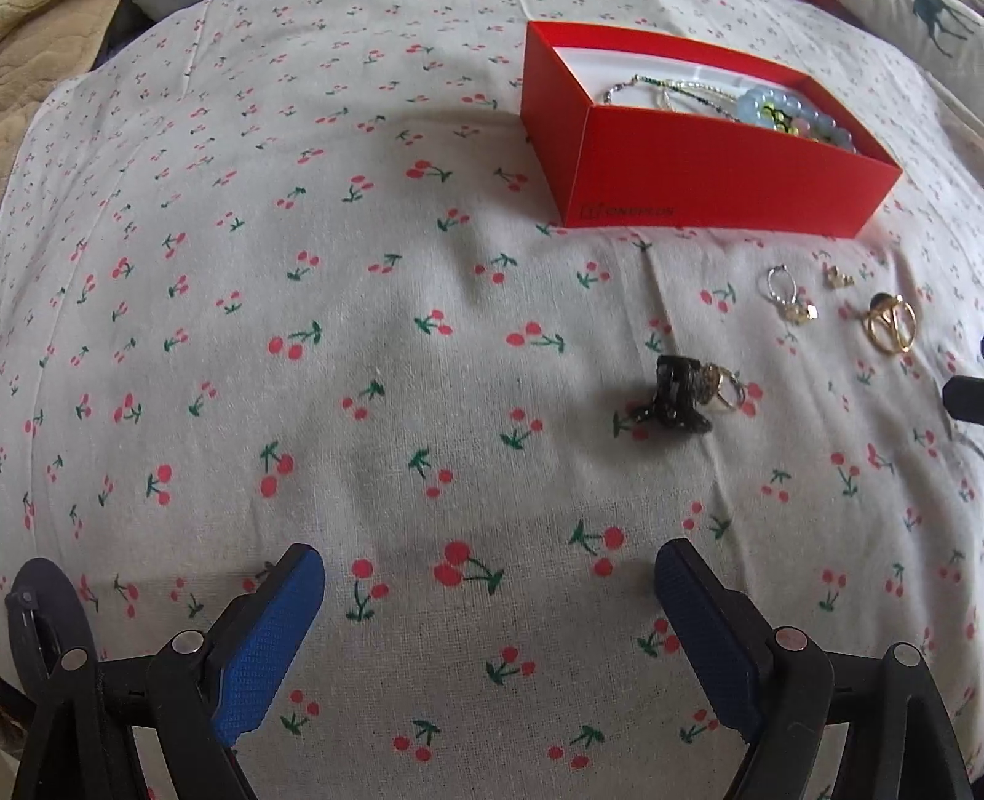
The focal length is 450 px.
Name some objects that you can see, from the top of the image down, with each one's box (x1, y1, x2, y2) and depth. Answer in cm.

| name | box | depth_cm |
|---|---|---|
| red box | [521, 22, 902, 238] | 14.1 |
| blue bead bracelet | [735, 86, 856, 153] | 15.1 |
| gold ring | [699, 363, 746, 410] | 14.2 |

